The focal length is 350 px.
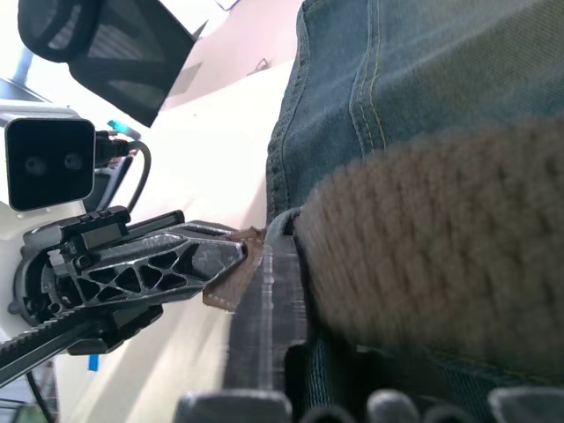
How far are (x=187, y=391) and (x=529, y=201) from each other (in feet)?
0.70

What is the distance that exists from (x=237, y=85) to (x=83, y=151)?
0.789ft

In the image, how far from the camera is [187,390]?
0.21m

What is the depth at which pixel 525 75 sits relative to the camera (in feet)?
0.41

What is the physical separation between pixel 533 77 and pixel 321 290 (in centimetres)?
11.6

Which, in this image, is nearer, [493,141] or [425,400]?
[425,400]

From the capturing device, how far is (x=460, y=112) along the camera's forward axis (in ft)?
0.47

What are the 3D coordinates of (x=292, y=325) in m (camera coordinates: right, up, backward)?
(0.002, -0.023, -0.068)

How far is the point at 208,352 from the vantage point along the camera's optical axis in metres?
0.21

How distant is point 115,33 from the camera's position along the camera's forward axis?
2.944ft

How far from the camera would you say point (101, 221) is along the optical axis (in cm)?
14.9

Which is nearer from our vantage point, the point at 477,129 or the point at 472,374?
the point at 472,374

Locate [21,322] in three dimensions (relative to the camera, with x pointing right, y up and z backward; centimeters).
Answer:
(-12.5, -5.4, -16.4)

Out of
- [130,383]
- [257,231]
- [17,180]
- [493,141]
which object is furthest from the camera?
[130,383]

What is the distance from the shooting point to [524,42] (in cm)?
13.0

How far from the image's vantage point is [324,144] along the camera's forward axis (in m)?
0.20

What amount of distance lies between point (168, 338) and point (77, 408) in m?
0.15
